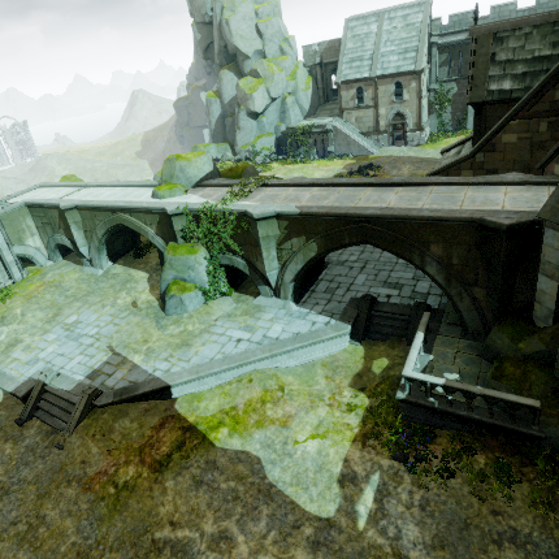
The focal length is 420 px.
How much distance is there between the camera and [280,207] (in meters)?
18.3

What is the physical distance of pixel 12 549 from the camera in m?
13.0

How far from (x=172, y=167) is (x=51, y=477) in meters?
16.8

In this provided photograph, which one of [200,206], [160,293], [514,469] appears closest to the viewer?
[514,469]

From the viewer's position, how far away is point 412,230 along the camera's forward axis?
16.1 m

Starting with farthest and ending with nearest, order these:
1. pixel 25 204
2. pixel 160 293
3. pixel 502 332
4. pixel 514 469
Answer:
pixel 25 204 → pixel 160 293 → pixel 502 332 → pixel 514 469

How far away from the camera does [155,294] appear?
23.3m

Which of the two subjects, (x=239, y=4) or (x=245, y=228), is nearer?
(x=245, y=228)

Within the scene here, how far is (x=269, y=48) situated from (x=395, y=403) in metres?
46.0

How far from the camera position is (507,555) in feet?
38.6

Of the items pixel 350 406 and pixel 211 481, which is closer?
pixel 211 481

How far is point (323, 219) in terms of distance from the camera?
17477 mm

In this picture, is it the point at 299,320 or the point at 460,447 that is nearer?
the point at 460,447

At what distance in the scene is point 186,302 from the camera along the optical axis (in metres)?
20.6

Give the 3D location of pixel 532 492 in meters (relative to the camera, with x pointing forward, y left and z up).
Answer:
(12.79, -6.83, -5.77)

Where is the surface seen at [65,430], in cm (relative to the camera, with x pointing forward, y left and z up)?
(1603, 853, -599)

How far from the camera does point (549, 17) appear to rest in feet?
61.2

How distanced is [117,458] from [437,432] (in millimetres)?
11200

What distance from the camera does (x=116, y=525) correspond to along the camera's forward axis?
13.4 metres

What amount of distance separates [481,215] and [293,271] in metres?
7.92

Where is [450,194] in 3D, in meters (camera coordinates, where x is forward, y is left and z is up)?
(17.29, -6.68, 3.46)

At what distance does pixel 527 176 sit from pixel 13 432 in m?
23.1

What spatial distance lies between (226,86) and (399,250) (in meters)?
42.9
